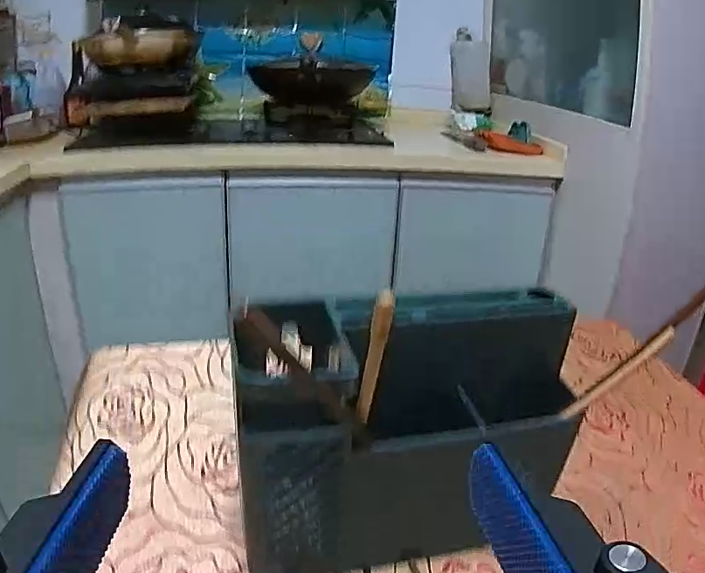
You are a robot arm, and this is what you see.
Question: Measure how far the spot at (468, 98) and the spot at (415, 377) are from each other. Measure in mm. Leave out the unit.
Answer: 1407

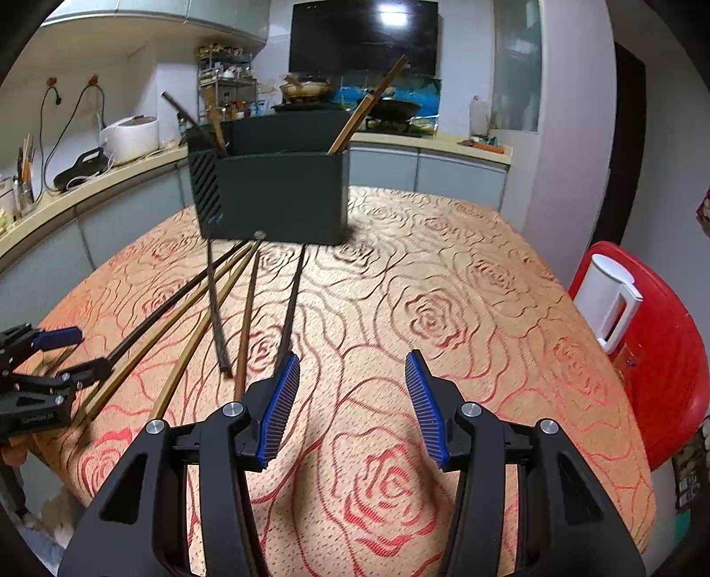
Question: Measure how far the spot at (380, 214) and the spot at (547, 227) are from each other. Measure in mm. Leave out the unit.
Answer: 723

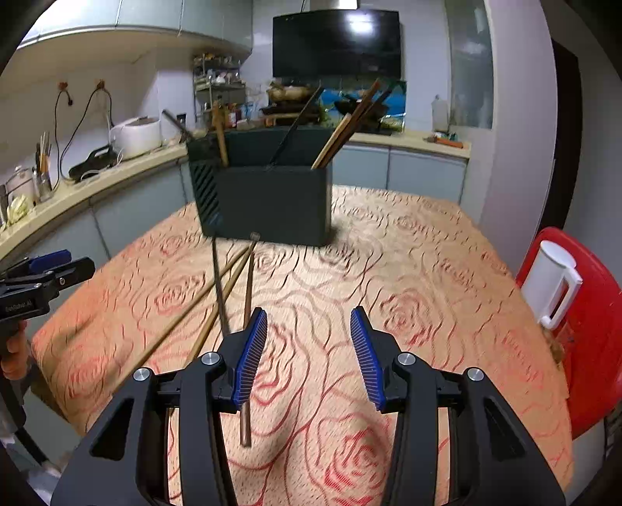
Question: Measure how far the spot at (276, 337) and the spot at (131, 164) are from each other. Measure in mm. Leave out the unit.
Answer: 871

